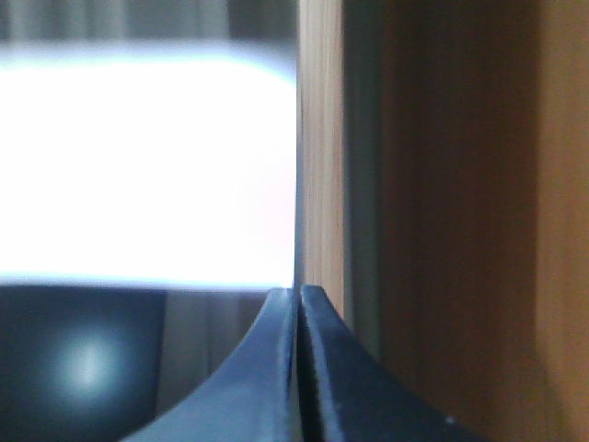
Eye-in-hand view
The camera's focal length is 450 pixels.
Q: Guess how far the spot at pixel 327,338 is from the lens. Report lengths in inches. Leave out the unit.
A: 3.5
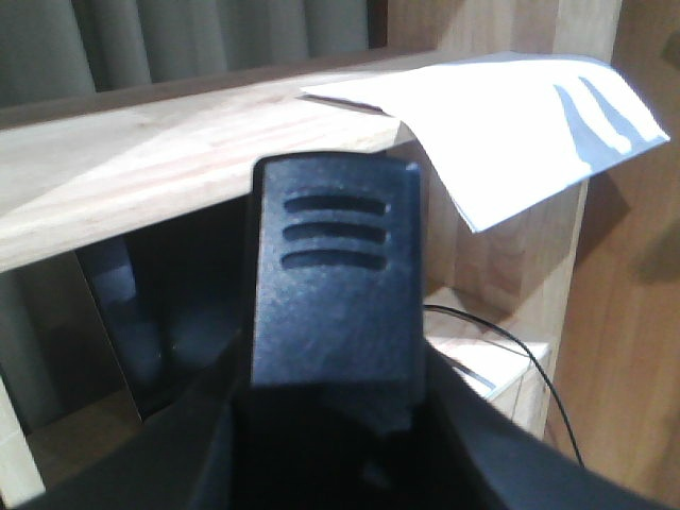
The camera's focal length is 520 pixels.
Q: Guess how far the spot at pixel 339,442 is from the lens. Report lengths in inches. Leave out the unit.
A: 3.1
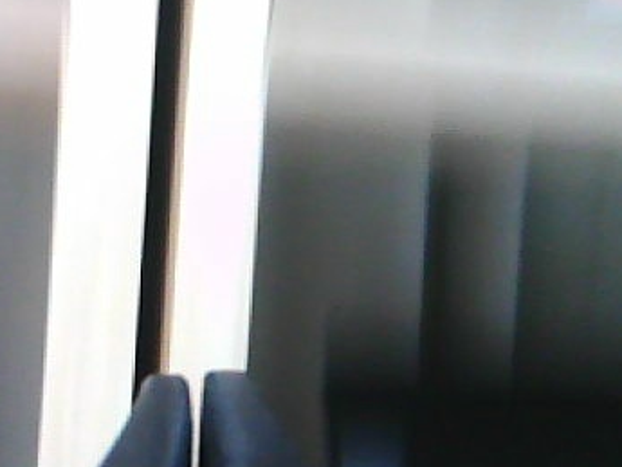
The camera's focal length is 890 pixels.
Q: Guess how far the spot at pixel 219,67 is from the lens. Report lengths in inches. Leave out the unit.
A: 9.8
